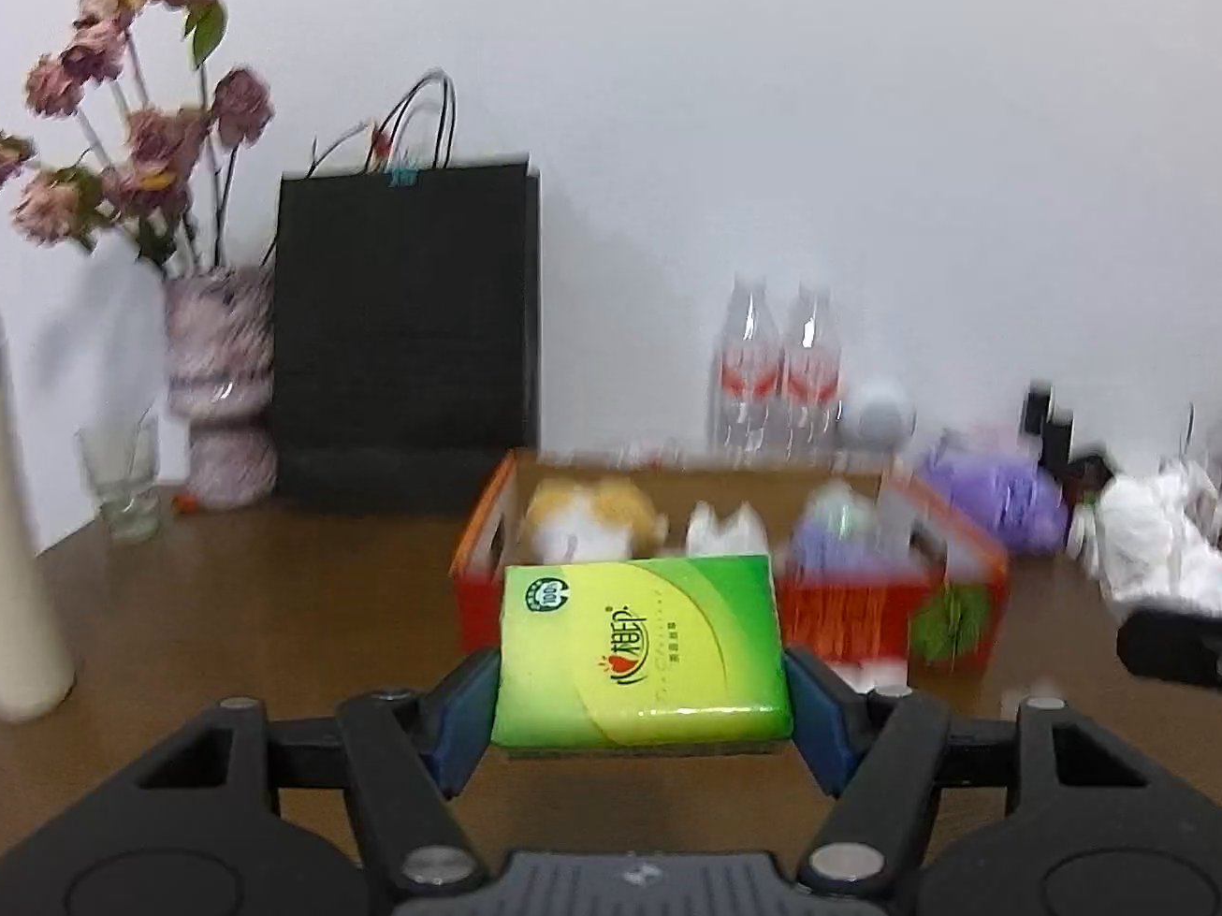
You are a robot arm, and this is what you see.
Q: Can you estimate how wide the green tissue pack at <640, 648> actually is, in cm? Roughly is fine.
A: 6 cm wide.
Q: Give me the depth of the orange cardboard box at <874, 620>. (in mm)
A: About 377 mm from the camera.
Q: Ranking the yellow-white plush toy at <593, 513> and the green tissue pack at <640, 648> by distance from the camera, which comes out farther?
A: The farther one is the yellow-white plush toy.
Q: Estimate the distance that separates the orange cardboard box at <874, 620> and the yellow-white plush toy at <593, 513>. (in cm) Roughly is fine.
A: Just about 22 cm.
